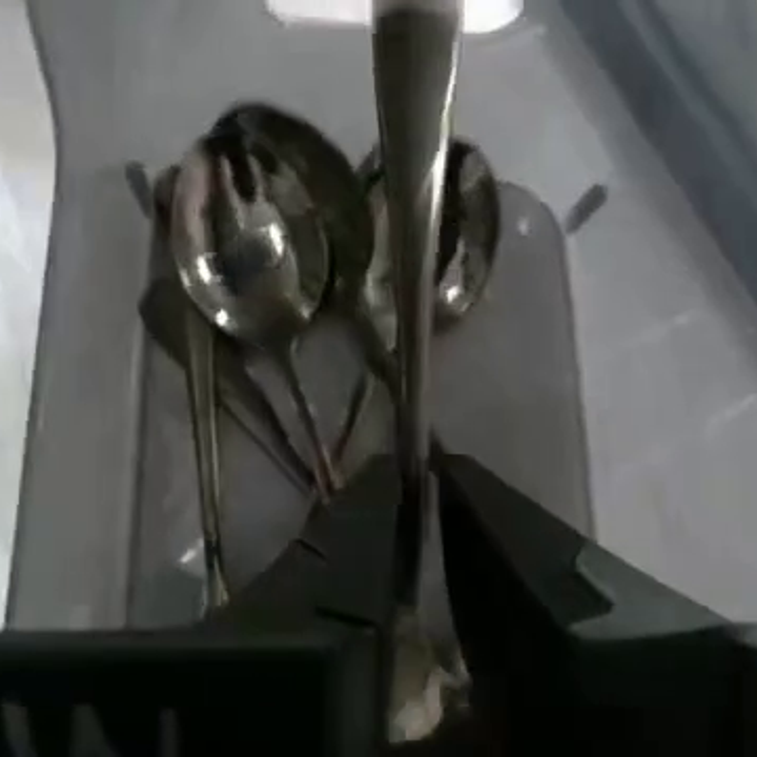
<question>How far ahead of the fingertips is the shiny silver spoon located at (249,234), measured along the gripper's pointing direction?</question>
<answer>About 6.9 centimeters along the axis.</answer>
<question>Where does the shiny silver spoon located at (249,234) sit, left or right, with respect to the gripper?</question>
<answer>Left, no doubt.</answer>
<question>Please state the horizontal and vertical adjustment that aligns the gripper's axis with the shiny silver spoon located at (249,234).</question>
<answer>Shift 3.9 centimeters to the left and 3.0 centimeters up.</answer>
